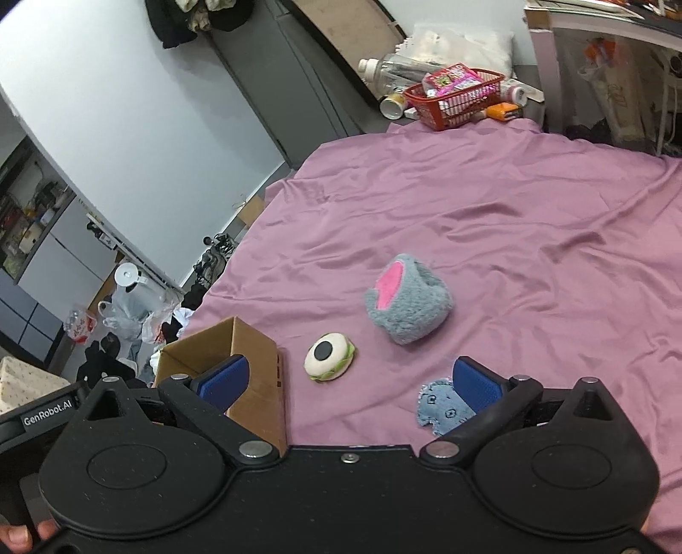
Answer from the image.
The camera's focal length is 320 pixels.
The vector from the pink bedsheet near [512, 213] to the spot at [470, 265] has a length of 9.8 cm.
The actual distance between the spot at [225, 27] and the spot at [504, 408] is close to 147.9 cm.
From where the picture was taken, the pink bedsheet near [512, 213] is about 36.6 cm away.
